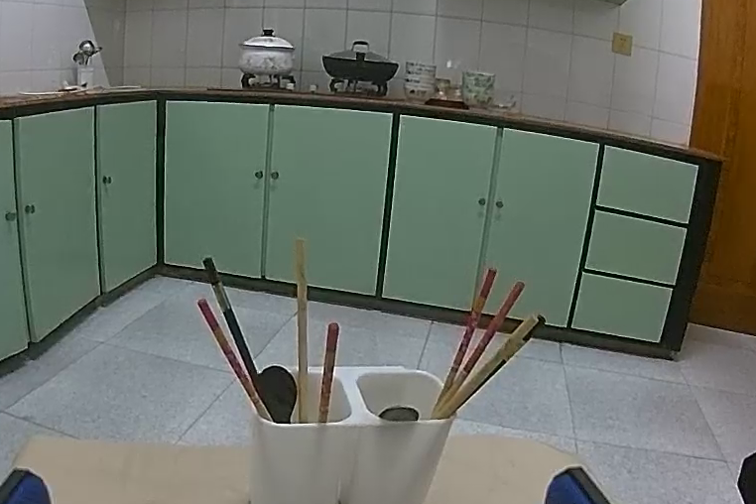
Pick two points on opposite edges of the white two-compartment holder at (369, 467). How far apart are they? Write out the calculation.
True size ≈ 14.2 cm
Edge pixels: (252, 452), (441, 452)
Size in the image = 441 − 252 = 189 px
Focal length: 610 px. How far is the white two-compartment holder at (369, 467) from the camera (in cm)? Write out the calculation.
Depth = focal length × true size ÷ size in the image = 610 × 14.2 ÷ 189 = 45.8 cm
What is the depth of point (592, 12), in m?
2.143
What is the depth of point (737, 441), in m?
1.502
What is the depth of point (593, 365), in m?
1.970
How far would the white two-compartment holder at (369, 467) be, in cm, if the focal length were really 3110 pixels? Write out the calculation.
Depth = focal length × true size ÷ size in the image = 3110 × 14.2 ÷ 189 = 233.7 cm
